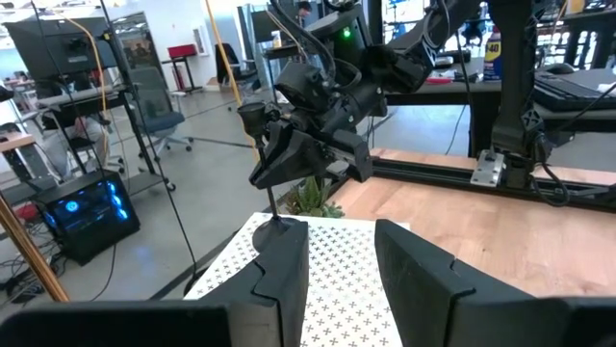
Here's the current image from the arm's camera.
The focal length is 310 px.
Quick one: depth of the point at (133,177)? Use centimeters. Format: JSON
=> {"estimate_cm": 314.6}
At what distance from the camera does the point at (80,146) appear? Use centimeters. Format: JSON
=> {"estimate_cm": 271.0}
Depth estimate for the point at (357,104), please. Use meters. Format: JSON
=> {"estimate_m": 0.376}
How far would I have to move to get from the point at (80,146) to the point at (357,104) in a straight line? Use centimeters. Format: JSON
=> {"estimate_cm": 313.1}
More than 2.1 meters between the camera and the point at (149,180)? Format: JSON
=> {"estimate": true}
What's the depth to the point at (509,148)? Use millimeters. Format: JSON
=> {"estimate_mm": 615}
